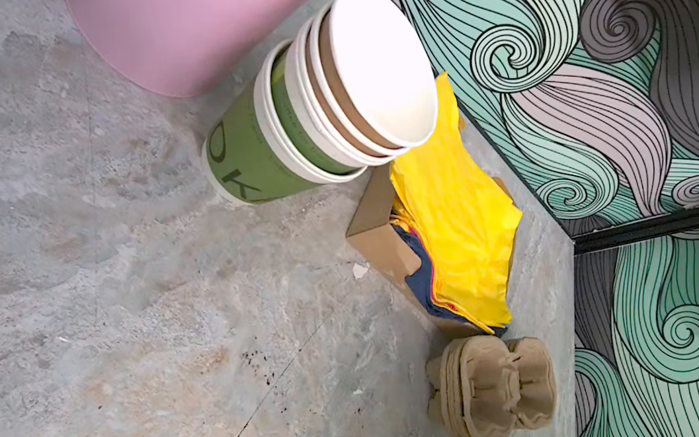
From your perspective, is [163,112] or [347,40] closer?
[347,40]

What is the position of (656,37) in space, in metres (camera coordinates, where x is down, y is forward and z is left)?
(-0.228, 0.558, -0.410)

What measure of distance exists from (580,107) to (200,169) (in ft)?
1.904

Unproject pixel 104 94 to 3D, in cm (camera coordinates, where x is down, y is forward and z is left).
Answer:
(-7.3, 34.7, 15.6)

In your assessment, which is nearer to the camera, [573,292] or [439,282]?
[439,282]

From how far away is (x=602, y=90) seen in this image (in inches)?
25.36

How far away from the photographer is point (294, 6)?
0.297 m

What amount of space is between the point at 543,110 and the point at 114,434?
0.680 metres

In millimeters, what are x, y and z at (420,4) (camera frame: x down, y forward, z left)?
(-260, 618, -100)

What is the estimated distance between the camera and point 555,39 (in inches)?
23.81

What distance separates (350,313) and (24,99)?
0.268 m

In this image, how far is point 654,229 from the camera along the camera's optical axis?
2.708 ft

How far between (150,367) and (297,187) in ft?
0.484

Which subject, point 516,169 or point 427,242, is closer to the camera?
point 427,242

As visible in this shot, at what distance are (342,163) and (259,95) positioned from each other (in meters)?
0.060

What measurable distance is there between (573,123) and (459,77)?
0.684 feet

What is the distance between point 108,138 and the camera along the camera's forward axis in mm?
340

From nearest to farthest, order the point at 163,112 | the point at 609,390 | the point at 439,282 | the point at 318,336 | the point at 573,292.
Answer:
the point at 163,112 → the point at 318,336 → the point at 439,282 → the point at 609,390 → the point at 573,292

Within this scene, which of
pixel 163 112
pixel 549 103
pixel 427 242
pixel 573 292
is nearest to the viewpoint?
pixel 163 112

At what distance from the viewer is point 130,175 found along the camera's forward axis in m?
0.343

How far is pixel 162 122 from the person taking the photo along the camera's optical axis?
367 mm

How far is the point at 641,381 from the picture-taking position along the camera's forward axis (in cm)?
72.9

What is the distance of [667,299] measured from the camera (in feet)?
2.478
